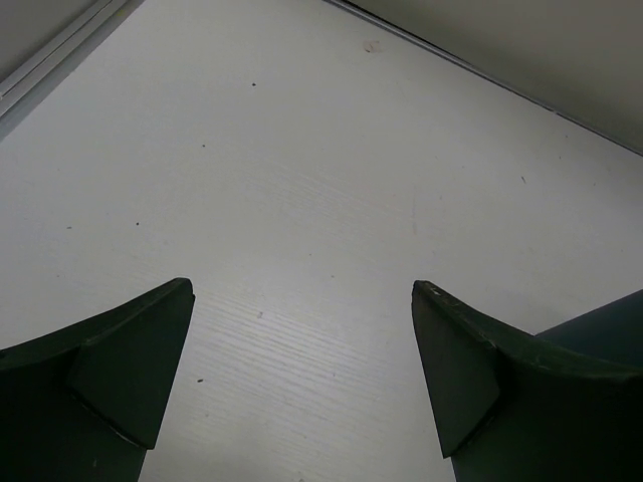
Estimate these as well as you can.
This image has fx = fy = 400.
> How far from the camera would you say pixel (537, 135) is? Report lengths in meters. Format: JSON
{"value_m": 0.544}
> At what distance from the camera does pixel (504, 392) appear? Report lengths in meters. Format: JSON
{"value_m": 0.074}
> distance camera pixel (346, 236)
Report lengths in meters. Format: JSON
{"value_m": 0.378}
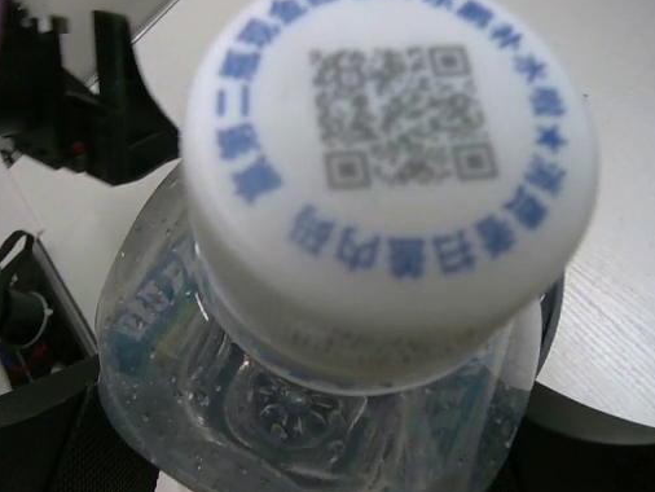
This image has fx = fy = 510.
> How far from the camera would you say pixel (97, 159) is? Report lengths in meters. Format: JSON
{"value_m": 0.323}
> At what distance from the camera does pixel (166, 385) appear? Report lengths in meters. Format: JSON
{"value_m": 0.085}
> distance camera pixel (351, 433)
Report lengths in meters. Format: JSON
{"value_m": 0.082}
